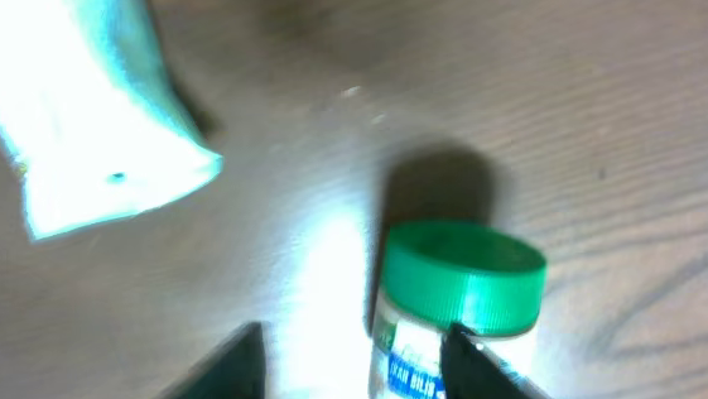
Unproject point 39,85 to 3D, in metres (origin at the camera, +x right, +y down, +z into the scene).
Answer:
(-0.123, -0.045, 0.158)

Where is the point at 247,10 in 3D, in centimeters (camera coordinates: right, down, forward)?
(-4.6, -8.2, 17.7)

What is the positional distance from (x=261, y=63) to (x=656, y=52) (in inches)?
7.17

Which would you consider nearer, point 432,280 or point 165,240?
point 432,280

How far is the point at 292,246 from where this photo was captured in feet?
0.672

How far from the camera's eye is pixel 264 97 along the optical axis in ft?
0.613

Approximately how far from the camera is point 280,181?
7.74 inches

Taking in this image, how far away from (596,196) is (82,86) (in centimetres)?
23.6

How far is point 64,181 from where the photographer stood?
167mm

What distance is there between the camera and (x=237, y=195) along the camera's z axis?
0.648 feet

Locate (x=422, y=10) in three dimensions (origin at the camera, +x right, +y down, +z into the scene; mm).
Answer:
(30, -83, 180)

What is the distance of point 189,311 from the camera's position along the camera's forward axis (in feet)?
0.693

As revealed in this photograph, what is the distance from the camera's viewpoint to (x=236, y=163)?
0.635 ft

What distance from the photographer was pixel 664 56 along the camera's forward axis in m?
0.189

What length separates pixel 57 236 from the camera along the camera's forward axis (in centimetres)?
19.9

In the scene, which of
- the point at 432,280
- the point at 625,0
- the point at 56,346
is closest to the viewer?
the point at 432,280

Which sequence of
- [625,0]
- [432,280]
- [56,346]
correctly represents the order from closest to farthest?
1. [432,280]
2. [625,0]
3. [56,346]

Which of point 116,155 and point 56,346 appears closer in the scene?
point 116,155

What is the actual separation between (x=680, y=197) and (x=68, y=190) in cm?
28.7

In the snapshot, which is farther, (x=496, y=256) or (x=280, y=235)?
(x=280, y=235)

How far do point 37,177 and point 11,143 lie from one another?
1.7 cm

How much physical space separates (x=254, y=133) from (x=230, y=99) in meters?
0.018

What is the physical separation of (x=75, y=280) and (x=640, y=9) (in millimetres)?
300
